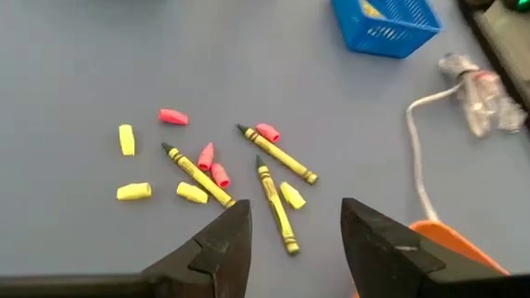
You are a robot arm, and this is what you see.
> Which direction, left or right, aligns the end effector with the yellow crayon at column 307, row 175?
right
> How far must I push the gripper forward so the fingertips line up with the yellow crayon at column 307, row 175?
16 centimeters
